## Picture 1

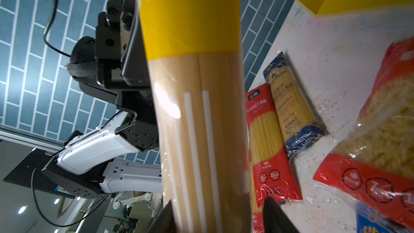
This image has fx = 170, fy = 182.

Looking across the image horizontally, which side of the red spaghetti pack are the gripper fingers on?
left
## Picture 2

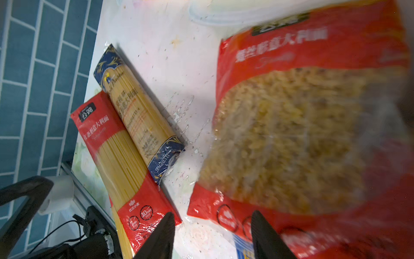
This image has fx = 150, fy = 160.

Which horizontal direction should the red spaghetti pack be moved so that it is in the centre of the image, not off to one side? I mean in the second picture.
right
